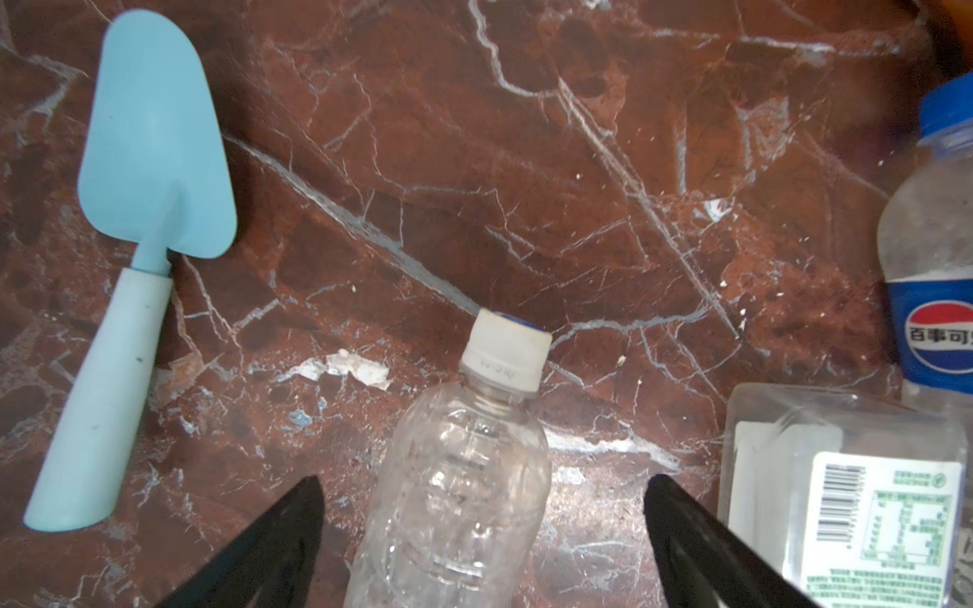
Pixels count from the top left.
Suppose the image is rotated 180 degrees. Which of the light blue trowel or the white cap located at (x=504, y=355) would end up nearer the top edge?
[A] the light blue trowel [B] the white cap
B
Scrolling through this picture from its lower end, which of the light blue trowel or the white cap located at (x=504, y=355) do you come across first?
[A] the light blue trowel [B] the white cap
B
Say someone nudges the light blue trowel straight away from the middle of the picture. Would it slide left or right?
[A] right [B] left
B
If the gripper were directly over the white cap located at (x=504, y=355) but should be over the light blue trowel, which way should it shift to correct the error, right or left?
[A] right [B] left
B
